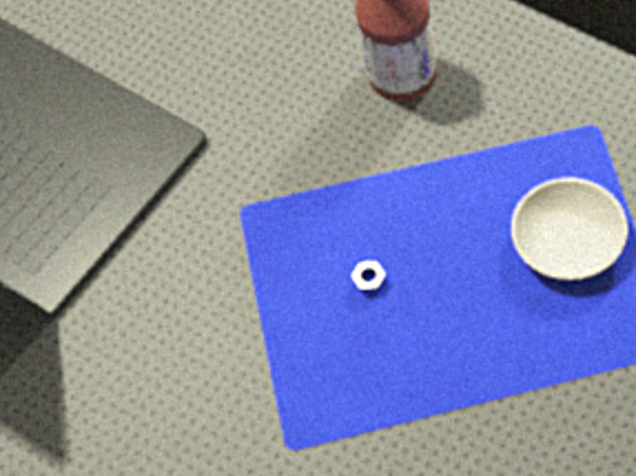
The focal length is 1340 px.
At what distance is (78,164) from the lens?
52.98 inches

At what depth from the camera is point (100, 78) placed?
4.571 feet

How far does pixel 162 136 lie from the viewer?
53.09 inches

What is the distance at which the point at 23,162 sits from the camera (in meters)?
1.35

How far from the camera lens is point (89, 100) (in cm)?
138.2

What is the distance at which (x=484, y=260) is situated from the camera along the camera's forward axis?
1242mm

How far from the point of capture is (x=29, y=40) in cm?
142.9

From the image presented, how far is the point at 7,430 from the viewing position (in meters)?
1.23
